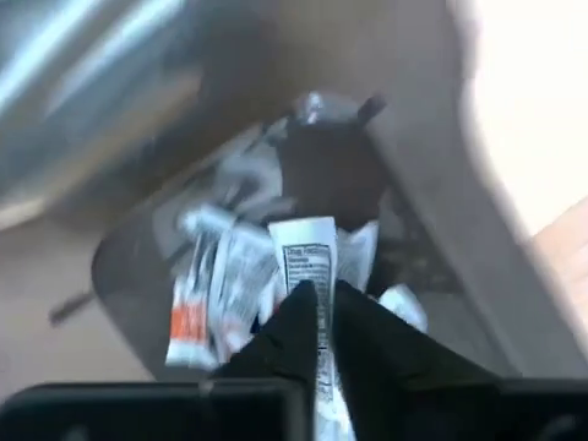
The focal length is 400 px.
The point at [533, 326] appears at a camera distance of 14 cm.
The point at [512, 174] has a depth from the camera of 13 cm.
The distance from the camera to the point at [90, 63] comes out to 14 cm.
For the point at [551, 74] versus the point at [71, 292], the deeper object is the point at [71, 292].
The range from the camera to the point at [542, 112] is 13 cm.
